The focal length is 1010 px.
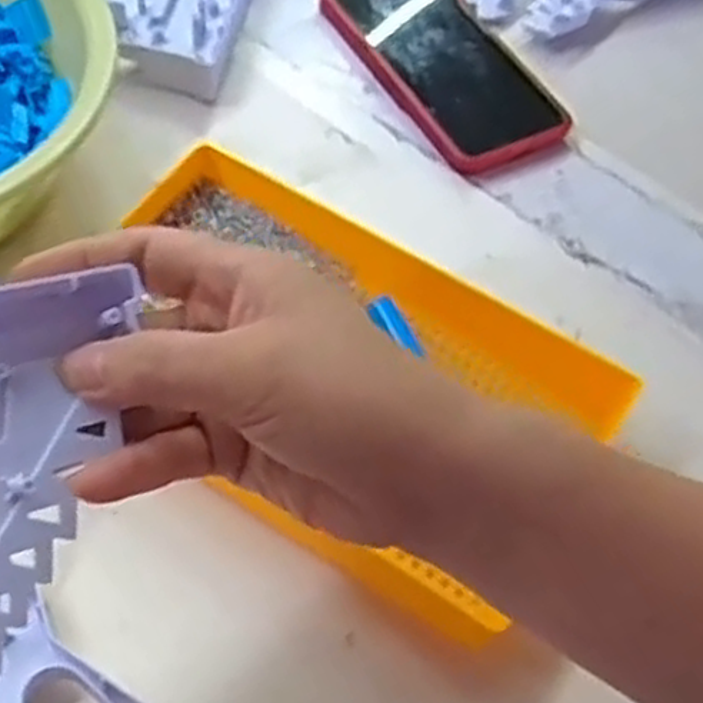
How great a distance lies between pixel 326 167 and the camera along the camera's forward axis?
57.9 centimetres

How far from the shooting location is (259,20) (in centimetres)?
63.6

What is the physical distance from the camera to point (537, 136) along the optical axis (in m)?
0.604

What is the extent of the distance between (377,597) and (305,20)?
37.8 centimetres

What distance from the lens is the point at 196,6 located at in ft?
1.932

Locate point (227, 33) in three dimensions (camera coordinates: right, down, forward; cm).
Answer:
(-7.5, -18.6, 59.7)

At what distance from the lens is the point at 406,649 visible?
1.377ft

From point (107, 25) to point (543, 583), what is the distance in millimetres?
341

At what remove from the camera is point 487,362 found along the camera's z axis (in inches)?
19.84

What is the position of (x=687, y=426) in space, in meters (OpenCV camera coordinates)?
(0.158, 0.037, 0.522)

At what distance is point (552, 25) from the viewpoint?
0.658m

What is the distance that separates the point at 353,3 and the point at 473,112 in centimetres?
10.6

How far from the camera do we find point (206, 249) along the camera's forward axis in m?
0.317

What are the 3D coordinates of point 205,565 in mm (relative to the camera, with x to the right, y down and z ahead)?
(-64, 92, 425)

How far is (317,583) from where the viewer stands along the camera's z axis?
428 mm

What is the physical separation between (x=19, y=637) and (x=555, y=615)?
0.682ft

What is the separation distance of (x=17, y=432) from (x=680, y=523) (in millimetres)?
207
